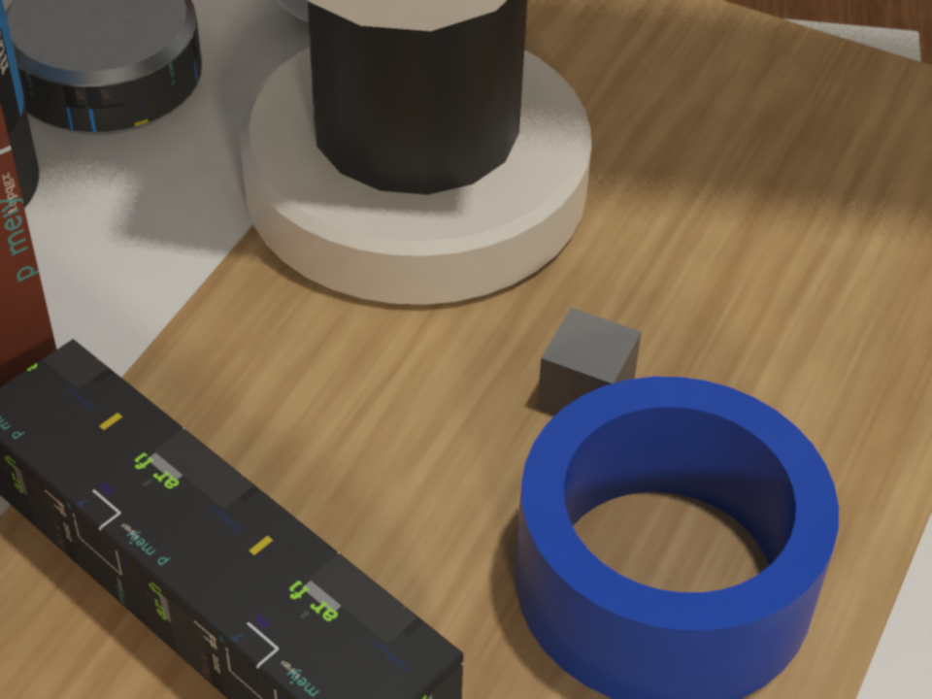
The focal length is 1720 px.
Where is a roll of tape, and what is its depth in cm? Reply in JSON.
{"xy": [705, 465], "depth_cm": 60.7}
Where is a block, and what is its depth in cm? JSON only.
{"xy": [584, 359], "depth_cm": 62.8}
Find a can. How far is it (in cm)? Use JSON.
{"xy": [105, 61], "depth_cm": 72.7}
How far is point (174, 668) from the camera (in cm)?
57.0
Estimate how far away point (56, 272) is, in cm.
69.2
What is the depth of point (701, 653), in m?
0.538
